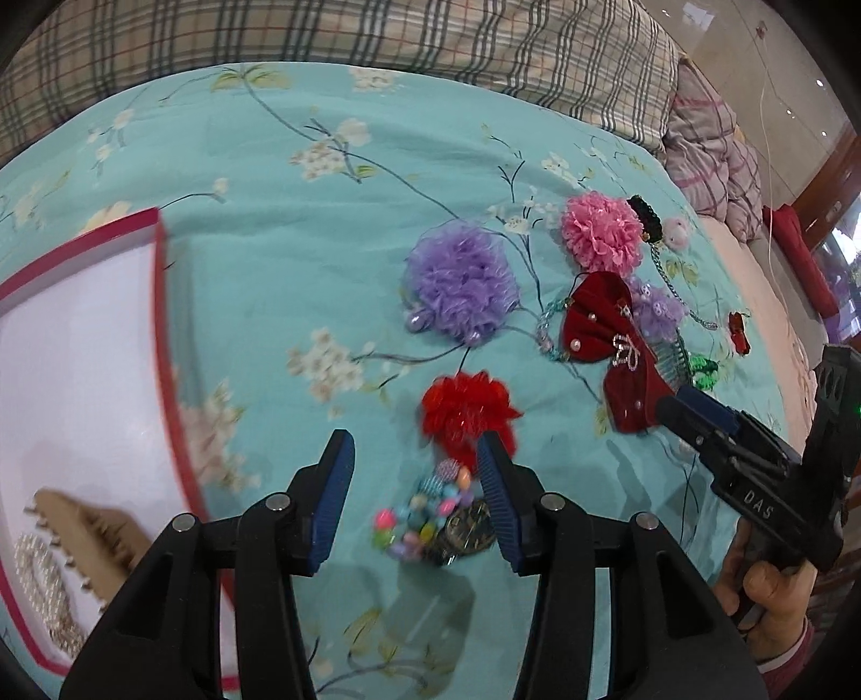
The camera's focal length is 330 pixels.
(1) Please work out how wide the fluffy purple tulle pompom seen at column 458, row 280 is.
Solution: About 7.7 cm
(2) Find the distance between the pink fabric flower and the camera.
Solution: About 23.7 cm
